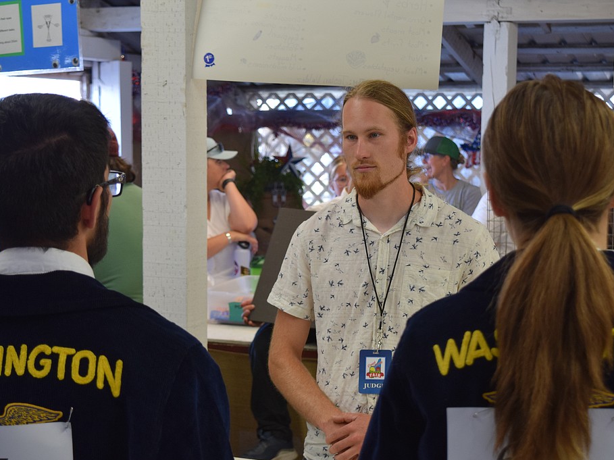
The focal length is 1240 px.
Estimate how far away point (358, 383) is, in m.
2.480
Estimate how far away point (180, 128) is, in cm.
262.7
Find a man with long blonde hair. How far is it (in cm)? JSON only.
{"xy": [367, 273], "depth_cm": 250.4}
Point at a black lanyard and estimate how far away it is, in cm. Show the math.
Position in the image: (392, 270)
Endpoints: (377, 348), (410, 183)
Size in the image = sqrt((410 - 377)^2 + (348 - 183)^2) = 168 px
Physical size ≈ 33.6 cm
Distance = focal length * physical size / size in the image = 1240 * 33.6 / 168 = 248.0 cm
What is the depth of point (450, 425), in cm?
165.4
